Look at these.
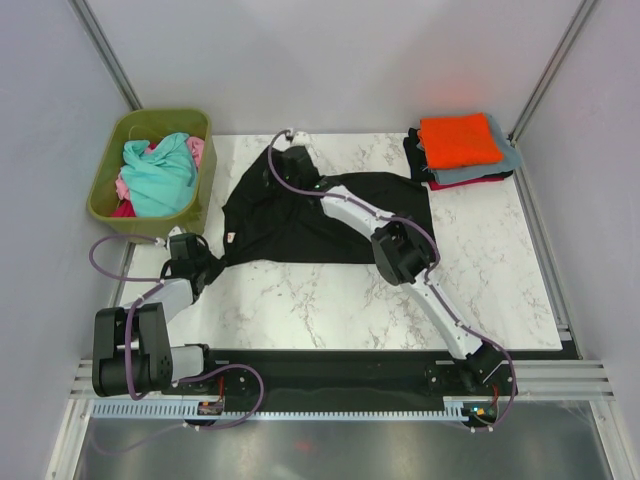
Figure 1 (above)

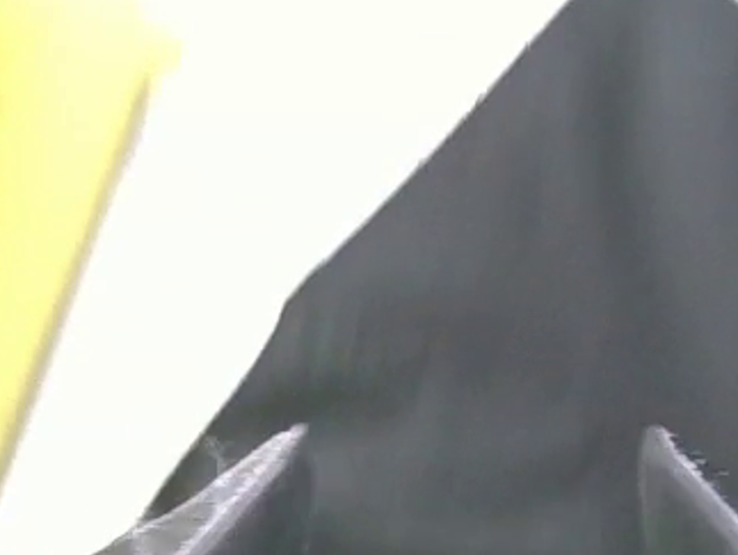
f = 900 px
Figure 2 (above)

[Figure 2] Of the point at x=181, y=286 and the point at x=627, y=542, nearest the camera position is the point at x=627, y=542.
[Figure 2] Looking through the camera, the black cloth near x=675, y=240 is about 21.2 centimetres away.
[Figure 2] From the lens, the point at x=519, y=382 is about 22.4 centimetres away.
